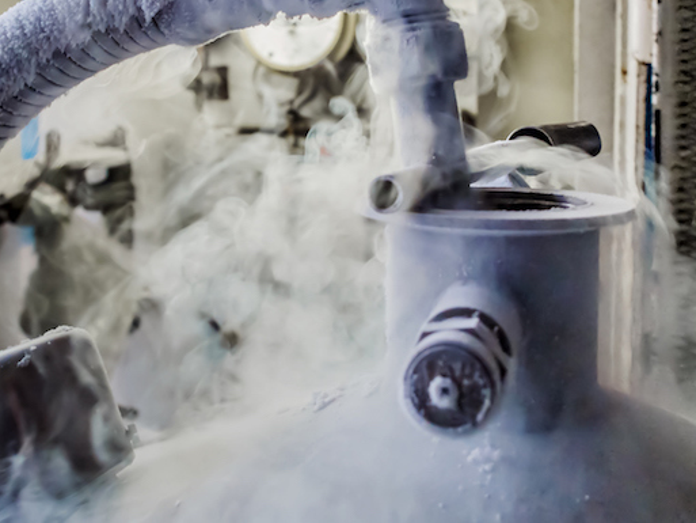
Prompt: dist the metal plate on tank @ column 523, row 212 to the pipe fitting @ column 461, row 359? No need to be exact. Tell me briefly.
Response: Around 4 inches, point to point.

Prompt: Quick check: how far is the point at column 238, row 14 from the point at column 558, row 366? No need to be exact. Tell me briefly.
Response: About 10 inches.

Prompt: The pipe fitting @ column 461, row 359 — depth? No need to be exact. Tell me briefly.
Response: I'd estimate 17 inches.

Prompt: Checking: how far is the point at column 467, row 284 from the point at column 54, row 370? No need to be exact. Tell me briefly.
Response: Approximately 11 inches.

Prompt: closer to camera: the metal plate on tank or the point at column 54, row 370? Tell me briefly.
Response: The nearer one is the metal plate on tank.

Prompt: The point at column 467, row 284 — depth? No need to be exact. Tell me briefly.
Response: About 19 inches.

Prompt: distance from camera to the point at column 558, row 366? No need to be exact. Tell me briefly.
Response: Maybe 19 inches.

Prompt: Estimate the distance between the camera and the point at column 238, row 14. No need to be exact. Tell me briefly.
Response: Maybe 22 inches.

